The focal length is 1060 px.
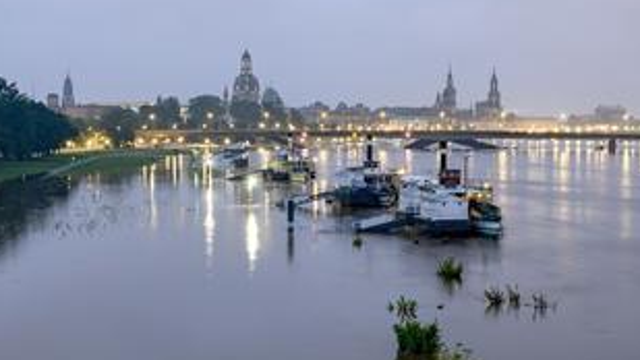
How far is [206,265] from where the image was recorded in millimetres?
64923

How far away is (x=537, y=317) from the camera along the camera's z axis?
47.4 m

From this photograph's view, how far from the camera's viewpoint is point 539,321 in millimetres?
46453

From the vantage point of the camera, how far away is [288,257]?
2704 inches

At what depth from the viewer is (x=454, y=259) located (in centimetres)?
6790

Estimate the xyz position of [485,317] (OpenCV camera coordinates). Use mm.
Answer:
(7459, 6170, 47435)

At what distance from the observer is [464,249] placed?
73.4 meters

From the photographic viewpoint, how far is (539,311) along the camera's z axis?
48797mm

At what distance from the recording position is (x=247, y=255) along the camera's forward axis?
6966 cm

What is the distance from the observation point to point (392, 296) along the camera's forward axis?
53.0 metres
